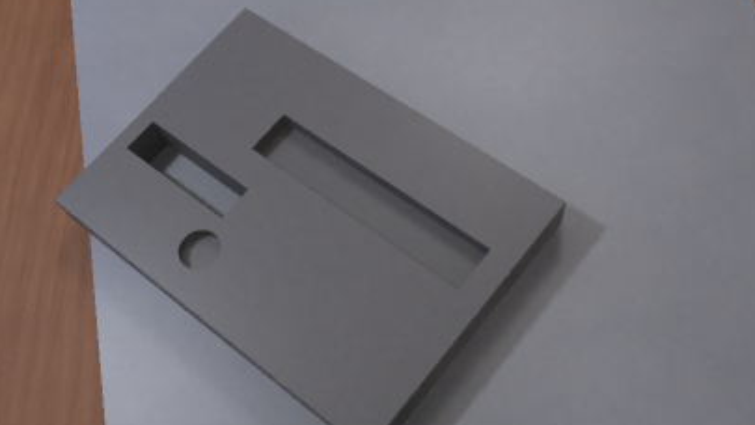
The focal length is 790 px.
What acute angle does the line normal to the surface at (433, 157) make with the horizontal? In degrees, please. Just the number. 90
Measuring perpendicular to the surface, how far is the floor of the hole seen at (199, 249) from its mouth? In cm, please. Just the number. 0.6
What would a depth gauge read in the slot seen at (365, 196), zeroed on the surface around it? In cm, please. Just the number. 0.9
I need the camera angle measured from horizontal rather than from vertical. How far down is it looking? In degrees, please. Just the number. 62
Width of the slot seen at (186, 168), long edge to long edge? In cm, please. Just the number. 1.9
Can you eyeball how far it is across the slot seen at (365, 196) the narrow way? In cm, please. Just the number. 2.4
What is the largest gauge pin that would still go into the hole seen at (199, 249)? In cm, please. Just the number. 2.1
